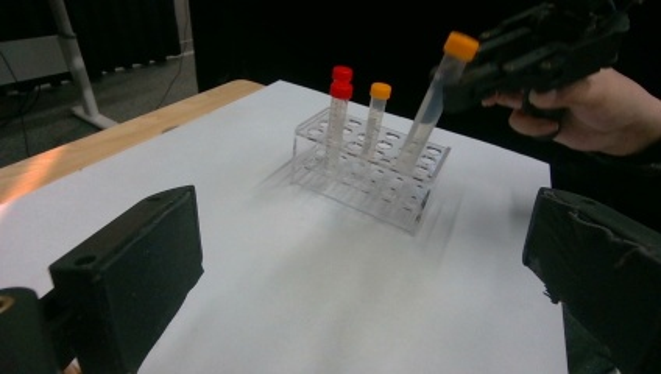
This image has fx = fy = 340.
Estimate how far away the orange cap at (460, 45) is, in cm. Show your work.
Real size ≈ 2.0 cm
Edges: (448, 40), (475, 52)
Size in pixels = √((475 - 448)² + (52 - 40)²) = 30 px
Depth = focal length · real size / size in pixels = 340 · 2.0 / 30 = 22.7 cm
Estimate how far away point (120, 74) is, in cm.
211.8
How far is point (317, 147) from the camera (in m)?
0.372
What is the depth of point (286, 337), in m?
0.250
